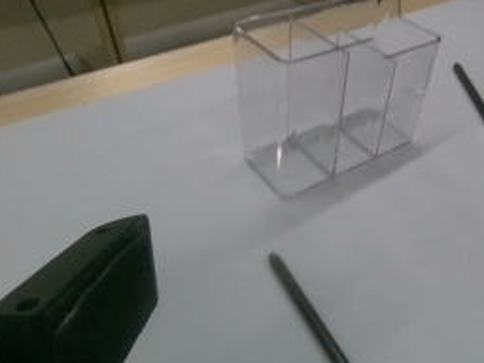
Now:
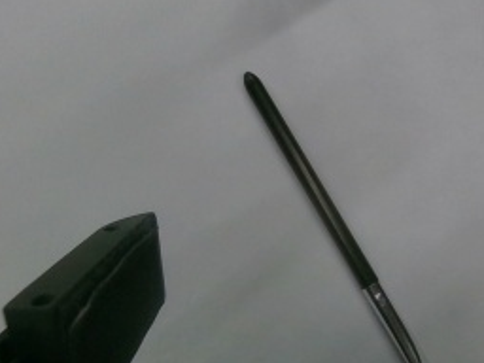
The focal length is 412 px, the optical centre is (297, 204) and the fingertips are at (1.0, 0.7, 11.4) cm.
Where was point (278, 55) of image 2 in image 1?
[294, 243]
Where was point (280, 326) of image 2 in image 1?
out of view
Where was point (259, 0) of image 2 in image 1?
[279, 210]
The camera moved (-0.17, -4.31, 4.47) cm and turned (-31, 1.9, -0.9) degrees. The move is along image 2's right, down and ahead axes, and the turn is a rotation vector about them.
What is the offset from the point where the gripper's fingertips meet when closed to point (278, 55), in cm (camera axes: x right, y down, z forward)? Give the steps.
Match in image 1: (294, 243)
Lens distortion: small
Without the rotation = (294, 243) rotated by (31, -1.9, 0.9) degrees = (280, 6)
Shift in y = 6 - 55 = -49 px
Pixels from centre = 6 - 204 = -198 px
Depth = (focal length · move down - pixels from centre · move ahead) / shift = (412 · (-4.31) - (-198) · 4.47) / (-49) = (-1775.72 - (-885.06)) / (-49) = -890.66 / (-49) = 18.2 cm
Right of the camera = (x - centre x) · depth / focal length = (278 - 297) · 18.2 / 412 = -0.8 cm
Down from the camera = (y - centre y) · depth / focal length = (55 - 204) · 18.2 / 412 = -6.6 cm
Offset = (right, down, depth) - fingertips = (-0.8, -6.6, 18.2) - (1.0, 0.7, 11.4) = (-1.8, -7.3, 6.8) cm
Between the fingers? no
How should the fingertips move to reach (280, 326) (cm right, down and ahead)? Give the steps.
Match in image 1: out of view, so can't triangulate
Depth ≈ 15.8 cm
Right of the camera = (x - centre x) · depth / focal length = (280 - 297) · 15.8 / 412 = -0.7 cm
Down from the camera = (y - centre y) · depth / focal length = (326 - 204) · 15.8 / 412 = 4.7 cm
Offset = (right, down, depth) - fingertips = (-0.7, 4.7, 15.8) - (1.0, 0.7, 11.4) = (-1.7, 4.0, 4.4) cm
Between the fingers? no
